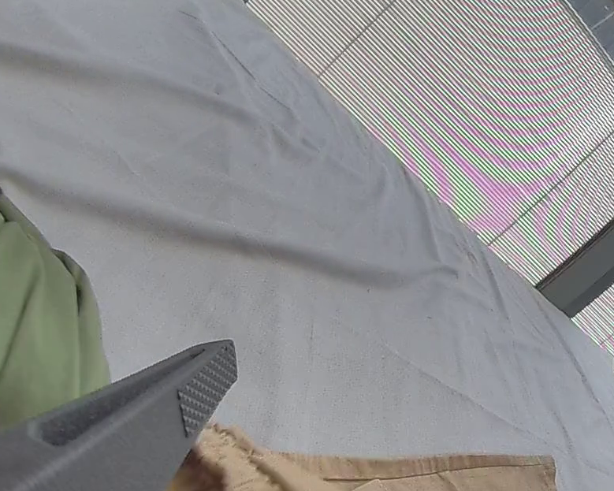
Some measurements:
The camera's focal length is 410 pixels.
Ranking the spot at pixel (608, 463) and the spot at pixel (108, 318) by depth, the farther comes out as the spot at pixel (608, 463).
Comparing the spot at pixel (596, 10) and the spot at pixel (450, 339), the smaller distance from the camera belongs to the spot at pixel (450, 339).
From the spot at pixel (596, 10) to the spot at pixel (381, 208) it is 90 cm.
In the depth comparison of the spot at pixel (385, 253) and the spot at pixel (495, 216), the closer one is the spot at pixel (385, 253).
The range from the camera to the spot at pixel (381, 208) is 66 cm.
